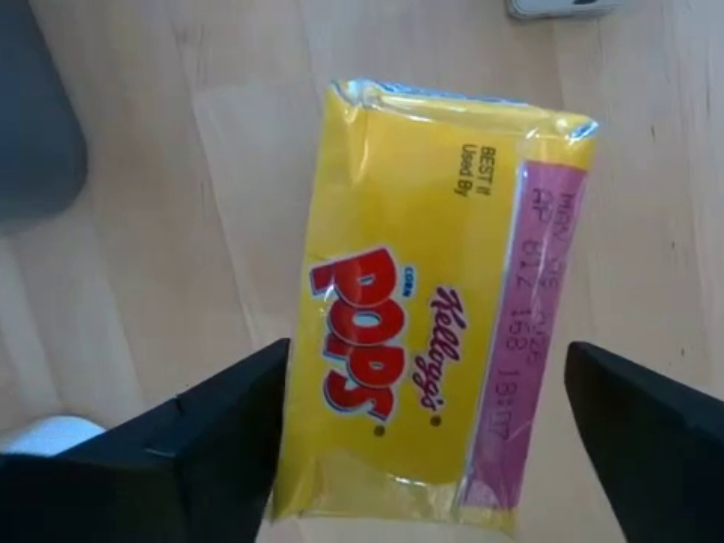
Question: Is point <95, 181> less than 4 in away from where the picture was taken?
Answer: no

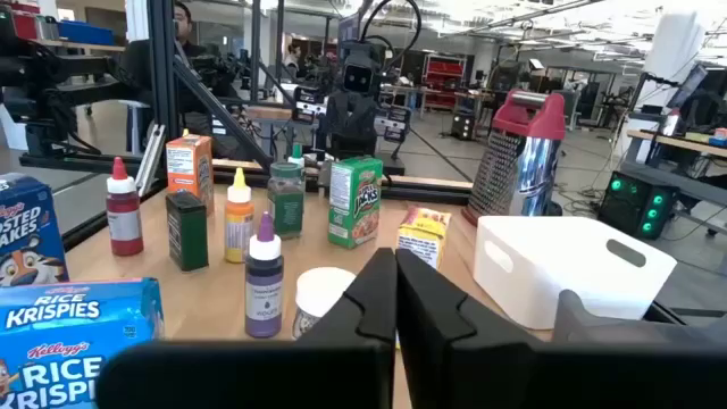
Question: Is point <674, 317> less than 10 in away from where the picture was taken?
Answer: no

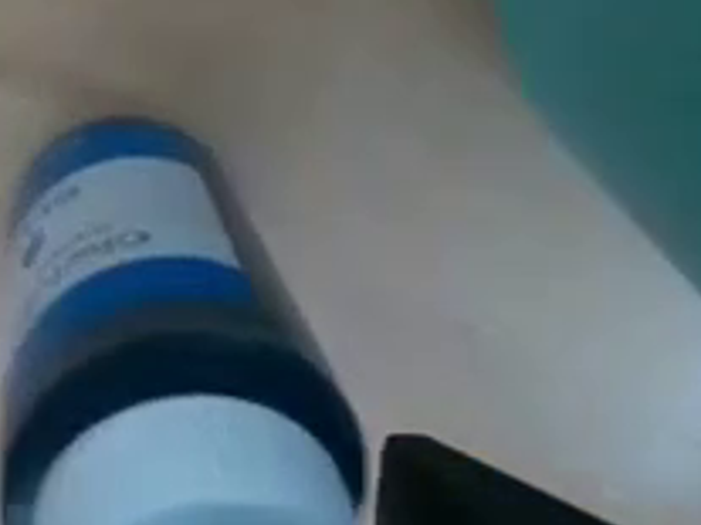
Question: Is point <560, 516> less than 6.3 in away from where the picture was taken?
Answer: yes

